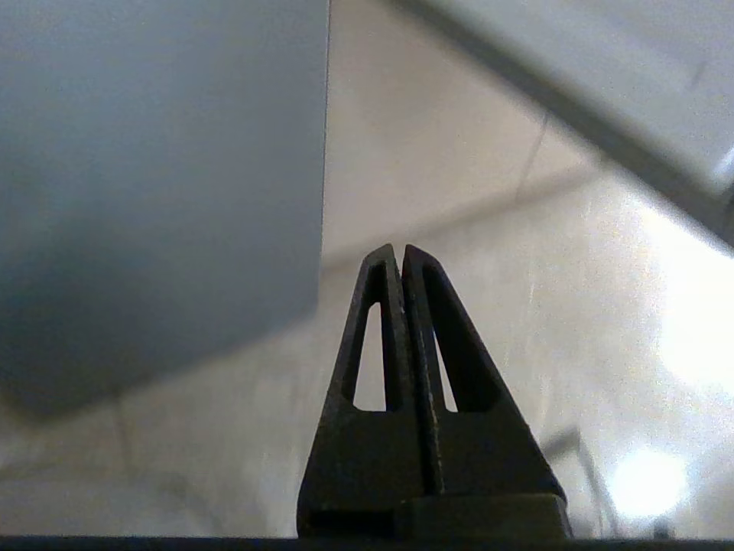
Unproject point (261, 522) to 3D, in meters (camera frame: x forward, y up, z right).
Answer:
(0.906, -0.458, -0.196)

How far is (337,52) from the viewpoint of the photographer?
84.3 cm

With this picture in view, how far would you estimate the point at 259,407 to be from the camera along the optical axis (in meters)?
1.043

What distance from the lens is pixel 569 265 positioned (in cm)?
133.4

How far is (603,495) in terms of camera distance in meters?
0.980

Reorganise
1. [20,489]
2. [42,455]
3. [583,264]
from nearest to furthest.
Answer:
[20,489]
[42,455]
[583,264]

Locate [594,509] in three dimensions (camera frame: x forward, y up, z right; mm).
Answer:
(962, -457, 444)

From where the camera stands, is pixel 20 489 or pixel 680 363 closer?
pixel 20 489

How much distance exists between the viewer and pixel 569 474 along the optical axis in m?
1.001

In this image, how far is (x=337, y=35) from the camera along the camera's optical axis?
2.698ft

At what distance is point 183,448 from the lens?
98.4 cm

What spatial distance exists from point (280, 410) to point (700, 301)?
110.4 centimetres

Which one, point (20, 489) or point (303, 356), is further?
point (303, 356)

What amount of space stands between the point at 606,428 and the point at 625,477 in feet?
0.331

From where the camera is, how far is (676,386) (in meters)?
1.133

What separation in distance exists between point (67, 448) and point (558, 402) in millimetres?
1033

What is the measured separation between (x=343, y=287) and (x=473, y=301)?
327mm

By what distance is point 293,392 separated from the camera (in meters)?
1.068

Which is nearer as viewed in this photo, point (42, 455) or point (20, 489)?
point (20, 489)

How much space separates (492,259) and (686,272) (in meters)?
0.539

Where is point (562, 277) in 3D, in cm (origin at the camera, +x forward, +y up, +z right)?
(131.0, -0.5, 51.6)

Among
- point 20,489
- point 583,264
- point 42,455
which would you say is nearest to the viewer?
point 20,489

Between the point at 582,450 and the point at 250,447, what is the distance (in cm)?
68.9
